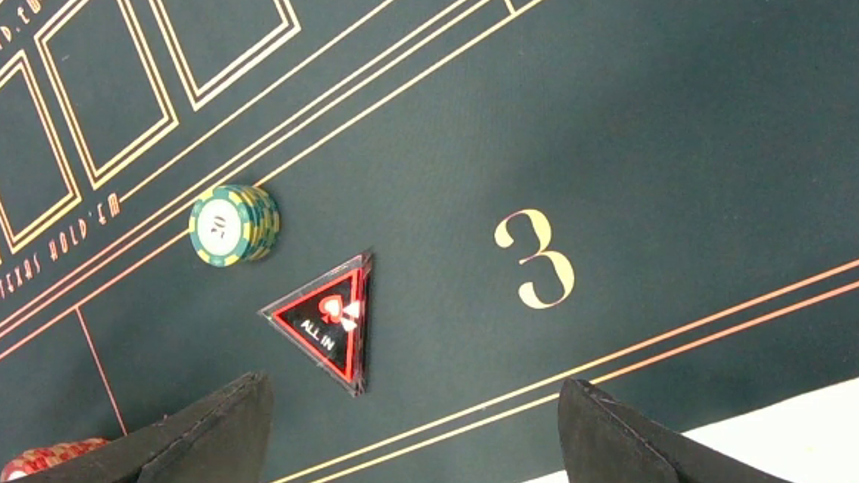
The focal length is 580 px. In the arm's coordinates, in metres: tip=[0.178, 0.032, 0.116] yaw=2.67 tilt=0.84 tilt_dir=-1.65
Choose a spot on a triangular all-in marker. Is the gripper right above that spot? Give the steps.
Triangular all-in marker: at (322, 315)
Spot straight below the gripper: (524, 327)
Error right in the picture ~ -0.100 m
Error up in the picture ~ 0.001 m
Picture right, in the arm's axes = (cos(yaw), sin(yaw)) = (cos(2.67), sin(2.67)) = (-0.891, 0.454)
Picture up, in the arm's axes = (-sin(yaw), cos(yaw)) = (-0.454, -0.891)
Move = error right * picture right + error up * picture up = -0.100 * (-0.891, 0.454) + 0.001 * (-0.454, -0.891) = (0.089, -0.046) m
Goal = tip + move = (0.178, 0.032) + (0.089, -0.046) = (0.267, -0.014) m
Length of the move = sqrt(0.089**2 + (-0.046)**2) = 0.100 m
Lined up (within 0.02 m)? 0.100 >= 0.02, so no
